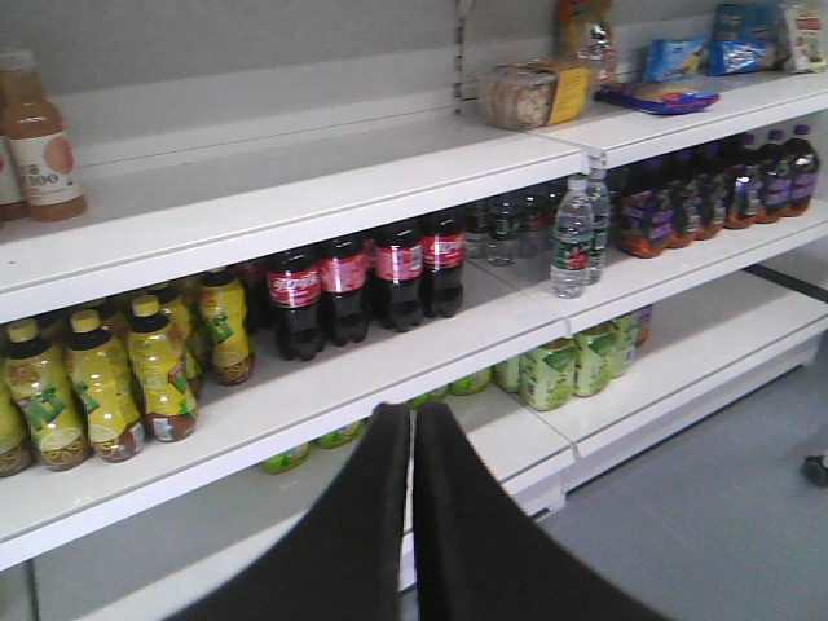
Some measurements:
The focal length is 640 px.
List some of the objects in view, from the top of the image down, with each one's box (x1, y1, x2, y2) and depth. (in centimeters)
1. blue snack bag: [643, 36, 708, 82]; 138.6 cm
2. dark soda bottle: [783, 124, 820, 216]; 141.1 cm
3. dark soda bottle: [757, 129, 793, 224]; 139.0 cm
4. dark soda bottle: [726, 133, 763, 229]; 139.7 cm
5. dark soda bottle: [691, 142, 731, 241]; 132.1 cm
6. dark soda bottle: [662, 149, 701, 248]; 128.9 cm
7. dark juice bottle: [617, 158, 673, 257]; 126.6 cm
8. clear water bottle: [586, 166, 611, 285]; 110.0 cm
9. clear water bottle: [550, 175, 593, 299]; 111.7 cm
10. clear water bottle: [488, 194, 521, 267]; 126.2 cm
11. clear water bottle: [464, 199, 489, 259]; 129.8 cm
12. dark soda bottle: [419, 207, 464, 317]; 104.5 cm
13. dark soda bottle: [374, 219, 423, 331]; 100.8 cm
14. dark soda bottle: [317, 233, 367, 347]; 97.9 cm
15. dark soda bottle: [267, 246, 325, 361]; 95.2 cm
16. dark soda bottle: [229, 257, 273, 334]; 98.1 cm
17. yellow mustard bottle: [199, 268, 255, 386]; 89.9 cm
18. yellow mustard bottle: [128, 295, 198, 442]; 79.8 cm
19. yellow mustard bottle: [66, 309, 145, 463]; 77.1 cm
20. yellow mustard bottle: [5, 318, 89, 471]; 75.8 cm

